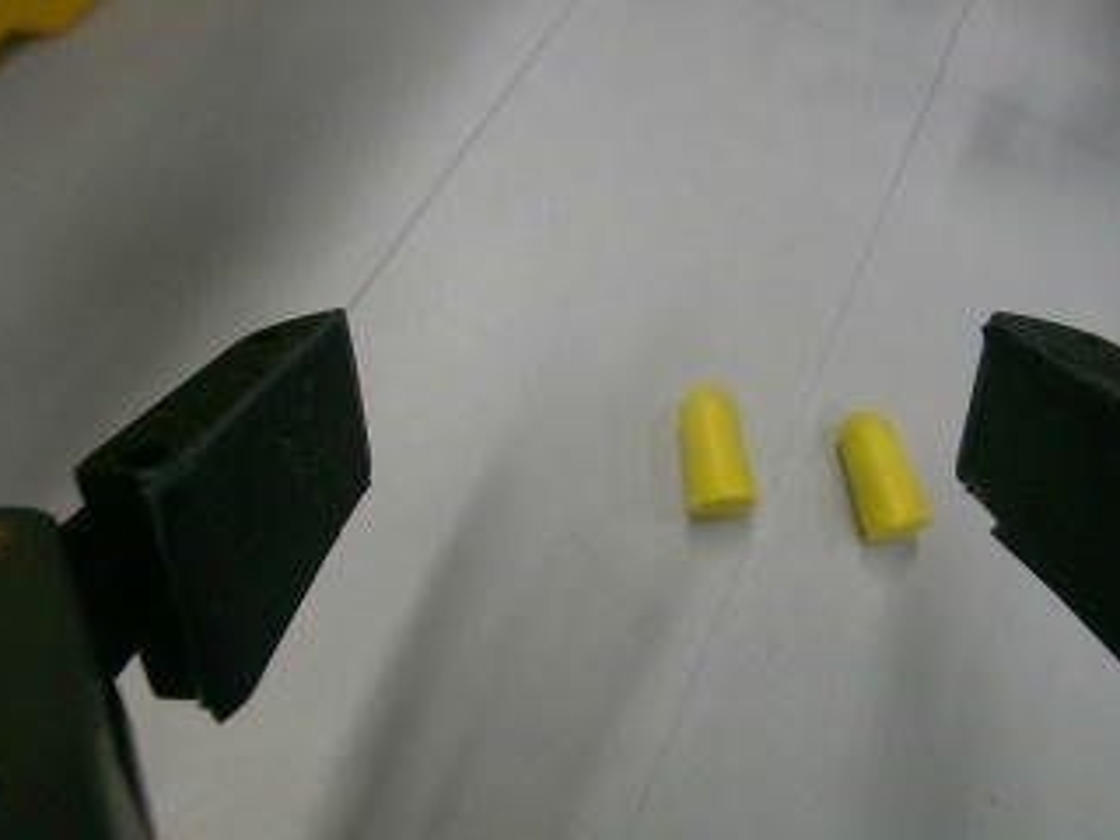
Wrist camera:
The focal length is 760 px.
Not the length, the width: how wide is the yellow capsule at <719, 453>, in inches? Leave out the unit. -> 0.4
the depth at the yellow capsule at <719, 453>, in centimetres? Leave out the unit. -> 14.0
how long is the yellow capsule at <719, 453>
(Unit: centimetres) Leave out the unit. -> 2.5
